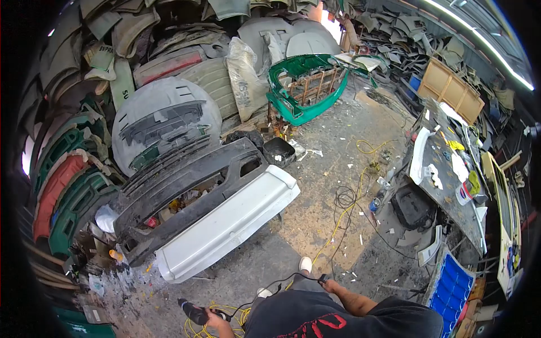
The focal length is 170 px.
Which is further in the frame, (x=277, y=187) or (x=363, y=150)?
(x=363, y=150)

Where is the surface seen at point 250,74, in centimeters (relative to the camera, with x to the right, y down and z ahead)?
(-39.0, -130.1, 212.1)

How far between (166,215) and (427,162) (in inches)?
98.31

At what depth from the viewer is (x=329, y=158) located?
6.919 feet

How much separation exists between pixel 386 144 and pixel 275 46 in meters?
2.530

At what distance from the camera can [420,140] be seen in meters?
1.169

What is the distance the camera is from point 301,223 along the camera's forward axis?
1.581 meters

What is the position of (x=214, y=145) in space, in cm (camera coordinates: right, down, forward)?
(-59.0, -20.5, 150.5)

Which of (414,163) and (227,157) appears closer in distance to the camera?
(414,163)

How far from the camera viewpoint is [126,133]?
54.90 inches

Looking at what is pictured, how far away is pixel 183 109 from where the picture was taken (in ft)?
5.776

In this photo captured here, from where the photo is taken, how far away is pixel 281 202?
1.067 meters

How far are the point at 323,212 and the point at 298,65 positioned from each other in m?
1.880

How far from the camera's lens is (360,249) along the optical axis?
141.6cm

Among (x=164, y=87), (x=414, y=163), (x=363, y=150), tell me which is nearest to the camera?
(x=414, y=163)

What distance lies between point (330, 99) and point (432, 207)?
230.8cm

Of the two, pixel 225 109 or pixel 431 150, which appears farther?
pixel 225 109

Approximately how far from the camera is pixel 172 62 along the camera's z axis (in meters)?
1.574

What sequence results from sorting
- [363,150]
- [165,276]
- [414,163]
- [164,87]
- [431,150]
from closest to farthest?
[165,276] < [414,163] < [431,150] < [164,87] < [363,150]

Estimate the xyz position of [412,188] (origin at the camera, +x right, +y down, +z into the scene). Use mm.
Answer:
(1717, 264, 1729)

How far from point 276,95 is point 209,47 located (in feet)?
4.782

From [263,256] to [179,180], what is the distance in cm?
96.7

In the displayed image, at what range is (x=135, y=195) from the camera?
110.8 centimetres
